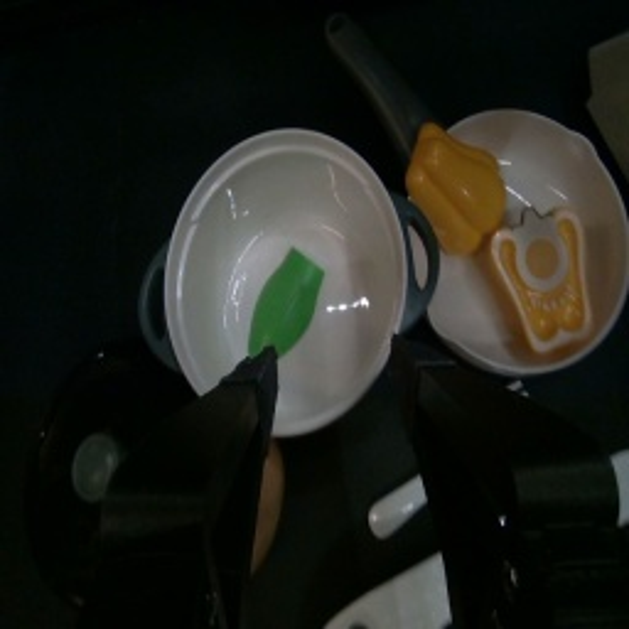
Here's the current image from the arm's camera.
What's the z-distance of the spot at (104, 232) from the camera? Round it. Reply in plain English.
13 in, roughly.
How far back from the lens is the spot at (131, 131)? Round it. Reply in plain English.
It's roughly 14 in from the lens.
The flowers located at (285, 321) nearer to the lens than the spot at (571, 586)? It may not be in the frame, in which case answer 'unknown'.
unknown
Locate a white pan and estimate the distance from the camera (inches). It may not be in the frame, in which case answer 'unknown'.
(586, 173), 11 in
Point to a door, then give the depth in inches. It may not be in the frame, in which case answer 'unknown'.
unknown
